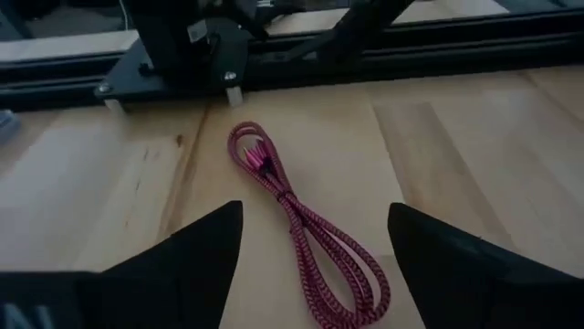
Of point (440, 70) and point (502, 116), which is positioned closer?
point (502, 116)

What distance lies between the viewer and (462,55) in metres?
0.255

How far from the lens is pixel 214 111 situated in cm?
25.5

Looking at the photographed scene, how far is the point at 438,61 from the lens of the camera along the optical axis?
258 mm

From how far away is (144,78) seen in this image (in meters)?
0.259

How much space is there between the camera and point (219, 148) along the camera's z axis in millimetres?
221

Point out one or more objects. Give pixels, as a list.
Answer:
- dark red cable (297, 217)

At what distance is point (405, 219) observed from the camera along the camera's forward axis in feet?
0.307

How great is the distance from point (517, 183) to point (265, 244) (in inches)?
5.92

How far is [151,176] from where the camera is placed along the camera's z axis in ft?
0.681

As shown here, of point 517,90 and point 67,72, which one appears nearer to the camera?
point 517,90

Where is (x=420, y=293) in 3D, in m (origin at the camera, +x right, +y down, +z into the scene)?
(0.037, 0.037, 0.087)

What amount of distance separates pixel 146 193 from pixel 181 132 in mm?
62

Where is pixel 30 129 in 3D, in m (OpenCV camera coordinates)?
(-0.239, -0.034, 0.265)

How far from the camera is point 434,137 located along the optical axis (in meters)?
0.205

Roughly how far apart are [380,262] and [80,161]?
0.756 ft

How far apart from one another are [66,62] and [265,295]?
0.328 meters

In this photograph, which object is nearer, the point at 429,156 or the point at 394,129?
the point at 429,156
